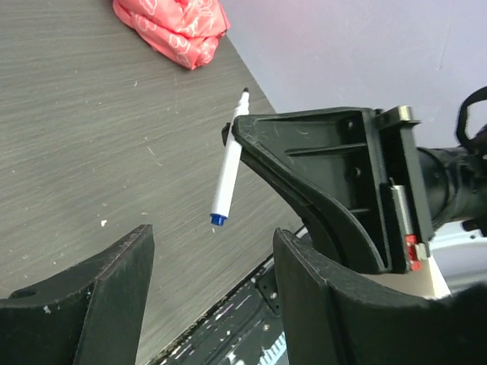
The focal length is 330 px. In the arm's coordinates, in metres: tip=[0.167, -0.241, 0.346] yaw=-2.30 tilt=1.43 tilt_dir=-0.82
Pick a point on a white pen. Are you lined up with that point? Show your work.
White pen: at (220, 210)
Where the gripper would land if it went straight down: (62, 323)
Gap right in the picture ≈ 0.013 m
Gap up in the picture ≈ 0.021 m
Picture right, in the arm's axes = (cos(yaw), sin(yaw)) = (cos(-2.30), sin(-2.30)) = (-0.666, -0.746)
Picture up, in the arm's axes = (-sin(yaw), cos(yaw)) = (0.746, -0.666)
Move = gap right × picture right + gap up × picture up = 0.013 × (-0.666, -0.746) + 0.021 × (0.746, -0.666) = (0.007, -0.024) m
New position = tip + move = (0.167, -0.241) + (0.007, -0.024) = (0.174, -0.265) m
Distance to move = √(0.007² + (-0.024)²) = 0.025 m
Lined up (within 0.02 m)? 0.025 ≥ 0.02, so no
